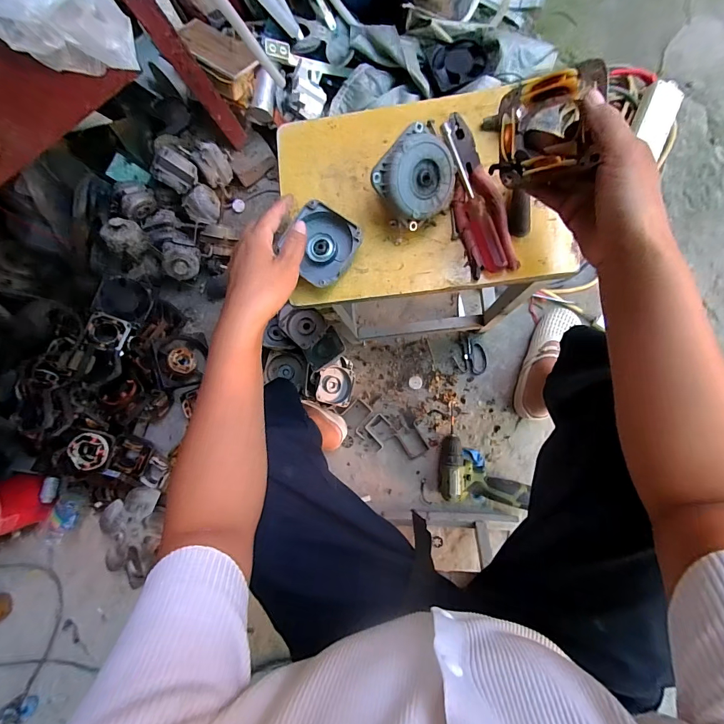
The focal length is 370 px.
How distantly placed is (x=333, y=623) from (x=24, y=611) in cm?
101.4

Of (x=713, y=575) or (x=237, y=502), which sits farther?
(x=237, y=502)

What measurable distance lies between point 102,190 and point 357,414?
811 mm

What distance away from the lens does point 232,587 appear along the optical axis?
0.279m

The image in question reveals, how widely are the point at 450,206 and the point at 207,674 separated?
1.520 feet

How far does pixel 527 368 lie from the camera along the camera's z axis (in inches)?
30.79

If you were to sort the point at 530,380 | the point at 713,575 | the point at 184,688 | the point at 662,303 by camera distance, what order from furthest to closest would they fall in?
the point at 530,380
the point at 662,303
the point at 713,575
the point at 184,688

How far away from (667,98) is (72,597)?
1810 millimetres

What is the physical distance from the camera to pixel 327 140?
45.2cm

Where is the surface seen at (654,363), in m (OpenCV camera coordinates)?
(0.225, 0.001, 0.282)

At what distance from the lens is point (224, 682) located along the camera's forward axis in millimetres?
224

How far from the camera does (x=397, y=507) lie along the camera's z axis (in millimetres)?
838

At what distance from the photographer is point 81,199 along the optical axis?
83.5 cm

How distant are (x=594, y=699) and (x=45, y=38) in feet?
1.793

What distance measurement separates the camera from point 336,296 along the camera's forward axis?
0.435 metres

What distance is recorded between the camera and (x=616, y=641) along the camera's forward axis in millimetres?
346

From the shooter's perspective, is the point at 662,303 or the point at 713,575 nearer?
the point at 713,575

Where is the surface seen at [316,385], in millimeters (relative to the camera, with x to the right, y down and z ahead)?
(-96, 49, 773)

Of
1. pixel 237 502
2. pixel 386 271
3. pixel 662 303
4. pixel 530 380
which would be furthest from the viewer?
pixel 530 380

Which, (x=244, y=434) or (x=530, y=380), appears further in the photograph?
(x=530, y=380)

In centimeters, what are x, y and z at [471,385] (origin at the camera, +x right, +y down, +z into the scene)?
(24.9, 5.4, 83.6)

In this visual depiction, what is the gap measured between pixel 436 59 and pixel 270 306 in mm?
783

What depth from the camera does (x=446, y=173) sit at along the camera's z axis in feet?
1.255
